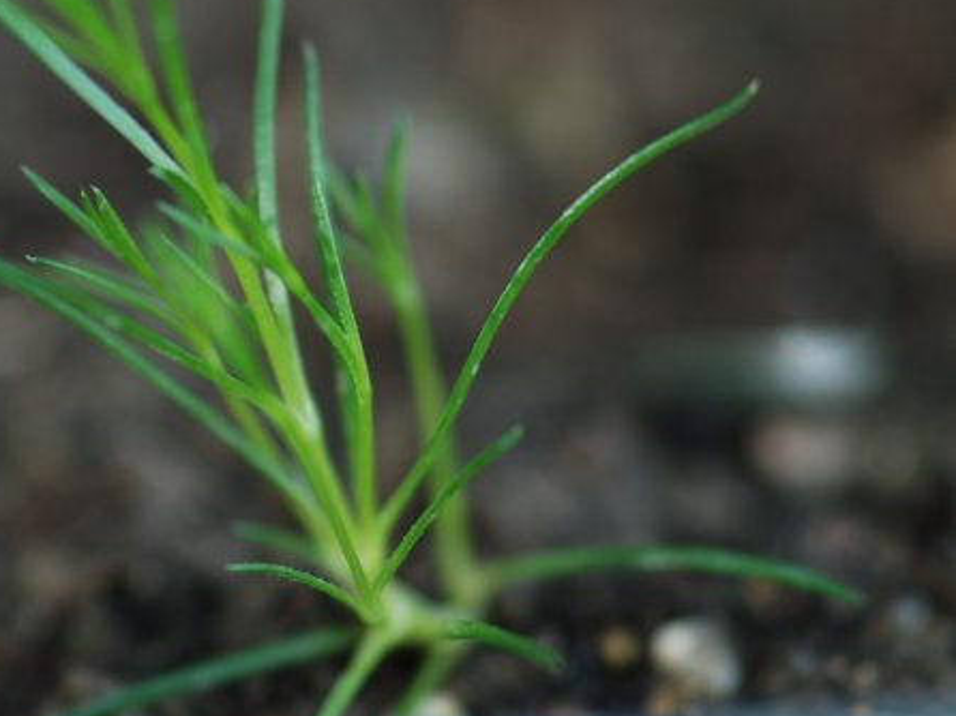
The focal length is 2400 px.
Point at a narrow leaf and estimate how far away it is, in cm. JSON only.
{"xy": [536, 262], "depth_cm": 10.8}
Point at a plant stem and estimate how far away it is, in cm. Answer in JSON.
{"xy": [429, 416], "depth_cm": 14.0}
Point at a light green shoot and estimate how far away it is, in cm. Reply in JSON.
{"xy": [251, 309], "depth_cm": 11.6}
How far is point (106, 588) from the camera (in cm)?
13.2
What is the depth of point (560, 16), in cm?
18.5
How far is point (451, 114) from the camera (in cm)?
17.8
